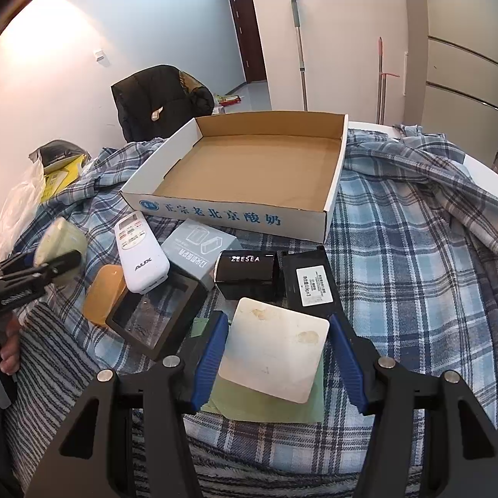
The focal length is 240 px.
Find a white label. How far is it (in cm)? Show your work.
Pixel: (310, 282)
Endpoints: (299, 288), (328, 283)
Size in the image = √((328 − 299)² + (288 − 283)²) = 29 px
Real size ≈ 1.9 cm
Distance from the camera = focal length × real size ÷ size in the image = 240 × 1.9 ÷ 29 = 15.7 cm
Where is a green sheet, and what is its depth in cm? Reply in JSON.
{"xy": [266, 408], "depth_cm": 12.1}
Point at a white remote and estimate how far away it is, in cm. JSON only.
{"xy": [139, 257], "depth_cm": 17.6}
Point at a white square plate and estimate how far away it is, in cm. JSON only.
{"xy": [275, 351], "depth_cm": 10.4}
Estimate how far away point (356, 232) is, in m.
0.202
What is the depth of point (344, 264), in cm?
18.2
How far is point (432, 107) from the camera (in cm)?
78.8
